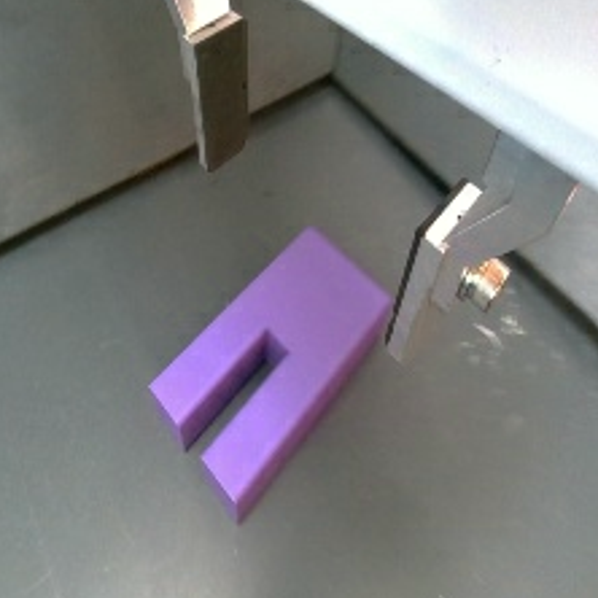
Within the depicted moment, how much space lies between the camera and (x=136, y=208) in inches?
9.54

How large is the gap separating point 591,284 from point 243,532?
19.3cm

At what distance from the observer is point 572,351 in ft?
0.723

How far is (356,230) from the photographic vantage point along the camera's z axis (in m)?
0.249

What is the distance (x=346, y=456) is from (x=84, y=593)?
0.109 m

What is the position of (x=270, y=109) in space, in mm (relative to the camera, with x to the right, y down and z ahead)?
(-20, -100, 298)

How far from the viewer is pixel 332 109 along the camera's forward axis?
0.304m

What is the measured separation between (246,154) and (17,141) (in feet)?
0.419

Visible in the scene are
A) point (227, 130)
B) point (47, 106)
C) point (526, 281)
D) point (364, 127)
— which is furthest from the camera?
point (364, 127)

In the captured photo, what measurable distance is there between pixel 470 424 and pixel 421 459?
0.029 metres

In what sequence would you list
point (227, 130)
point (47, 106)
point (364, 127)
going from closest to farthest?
point (227, 130)
point (47, 106)
point (364, 127)

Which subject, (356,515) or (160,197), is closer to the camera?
(356,515)

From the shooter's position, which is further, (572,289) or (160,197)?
(160,197)

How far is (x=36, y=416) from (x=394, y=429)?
15.9 cm

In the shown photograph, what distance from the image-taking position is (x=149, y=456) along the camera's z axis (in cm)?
17.4

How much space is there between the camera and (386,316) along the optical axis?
20.3 cm

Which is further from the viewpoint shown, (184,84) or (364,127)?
(364,127)

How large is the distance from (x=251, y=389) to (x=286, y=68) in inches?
7.01

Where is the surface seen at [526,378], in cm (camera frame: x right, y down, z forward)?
(11.1, 2.9, 21.0)

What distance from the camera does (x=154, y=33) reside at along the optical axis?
0.796ft

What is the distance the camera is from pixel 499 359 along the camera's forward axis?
0.701 ft

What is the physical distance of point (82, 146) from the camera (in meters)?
0.228

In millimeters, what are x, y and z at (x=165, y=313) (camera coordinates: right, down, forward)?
(-67, 6, 209)
